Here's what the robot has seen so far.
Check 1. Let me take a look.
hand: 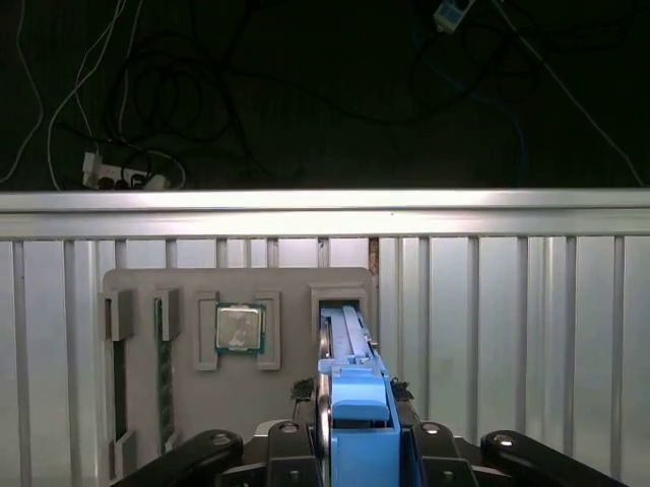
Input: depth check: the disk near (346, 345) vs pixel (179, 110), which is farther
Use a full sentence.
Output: Of the disk near (346, 345) and pixel (179, 110), the more distant from the viewpoint is pixel (179, 110).
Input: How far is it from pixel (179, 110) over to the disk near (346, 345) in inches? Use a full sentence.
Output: The distance separating pixel (179, 110) and the disk near (346, 345) is roughly 44 in.
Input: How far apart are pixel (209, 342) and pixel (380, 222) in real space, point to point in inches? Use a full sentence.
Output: Going straight from pixel (209, 342) to pixel (380, 222) covers 6 in.
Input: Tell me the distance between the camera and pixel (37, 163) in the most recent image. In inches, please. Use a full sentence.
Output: The camera sees pixel (37, 163) in the most recent image at a depth of 44 in.
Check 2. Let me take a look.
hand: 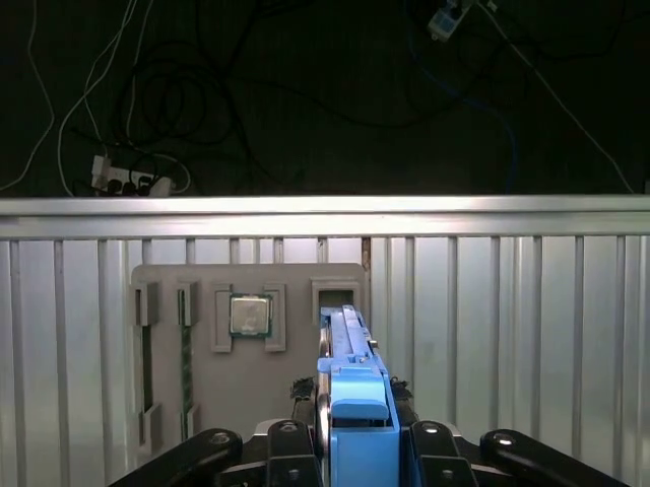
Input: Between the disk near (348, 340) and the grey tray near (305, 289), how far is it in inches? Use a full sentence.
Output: The real-world distance between the grey tray near (305, 289) and the disk near (348, 340) is approximately 7 in.
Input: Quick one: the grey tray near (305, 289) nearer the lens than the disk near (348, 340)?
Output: no
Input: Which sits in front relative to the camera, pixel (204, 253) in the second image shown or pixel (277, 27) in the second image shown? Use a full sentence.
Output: Pixel (204, 253) in the second image shown and pixel (277, 27) in the second image shown differ in depth, and the closer of them is pixel (204, 253) in the second image shown.
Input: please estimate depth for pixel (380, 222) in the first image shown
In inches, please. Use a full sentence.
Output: The camera sees pixel (380, 222) in the first image shown at a depth of 12 in.
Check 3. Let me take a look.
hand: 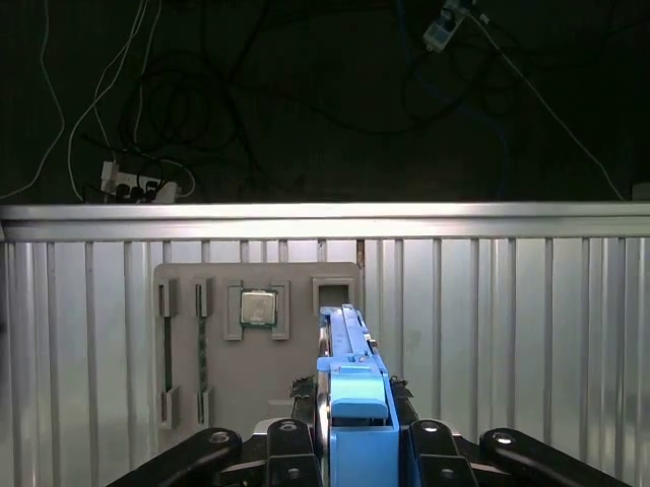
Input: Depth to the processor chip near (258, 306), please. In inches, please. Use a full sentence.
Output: The picture puts the processor chip near (258, 306) at a depth of 15 in.
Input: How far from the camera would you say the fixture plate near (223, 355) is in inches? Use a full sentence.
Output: The z-distance from the camera to the fixture plate near (223, 355) is 16 in.
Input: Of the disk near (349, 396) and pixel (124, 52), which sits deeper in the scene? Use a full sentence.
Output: In this photo, of the disk near (349, 396) and pixel (124, 52), the more distant one is pixel (124, 52).
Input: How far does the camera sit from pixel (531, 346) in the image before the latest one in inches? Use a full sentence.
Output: The distance between the camera and pixel (531, 346) in the image before the latest one comes out to 15 in.
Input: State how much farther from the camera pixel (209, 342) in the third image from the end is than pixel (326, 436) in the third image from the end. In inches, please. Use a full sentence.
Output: Taking pixel (326, 436) in the third image from the end as the reference, pixel (209, 342) in the third image from the end is farther away by 7 in.
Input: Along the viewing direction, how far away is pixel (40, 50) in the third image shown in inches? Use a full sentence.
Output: The distance between the lens and pixel (40, 50) in the third image shown is 48 in.
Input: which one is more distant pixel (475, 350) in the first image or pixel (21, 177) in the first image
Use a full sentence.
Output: Looking at pixel (475, 350) in the first image and pixel (21, 177) in the first image, the one further back is pixel (21, 177) in the first image.
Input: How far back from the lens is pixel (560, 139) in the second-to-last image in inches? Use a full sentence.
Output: The distance from the camera to pixel (560, 139) in the second-to-last image is 47 in.
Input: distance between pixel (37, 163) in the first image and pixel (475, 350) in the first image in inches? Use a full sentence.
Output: Going straight from pixel (37, 163) in the first image to pixel (475, 350) in the first image covers 50 in.
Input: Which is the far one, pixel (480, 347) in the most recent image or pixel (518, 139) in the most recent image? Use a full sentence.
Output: Comparing pixel (480, 347) in the most recent image with pixel (518, 139) in the most recent image, the object at greater depth is pixel (518, 139) in the most recent image.
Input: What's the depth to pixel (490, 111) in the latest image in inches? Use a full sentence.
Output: The range from the camera to pixel (490, 111) in the latest image is 49 in.
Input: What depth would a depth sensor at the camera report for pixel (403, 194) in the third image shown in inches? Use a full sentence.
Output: From the lens, pixel (403, 194) in the third image shown is about 49 in away.
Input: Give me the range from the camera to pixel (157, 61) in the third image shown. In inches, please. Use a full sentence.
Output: The depth of pixel (157, 61) in the third image shown is 48 in.
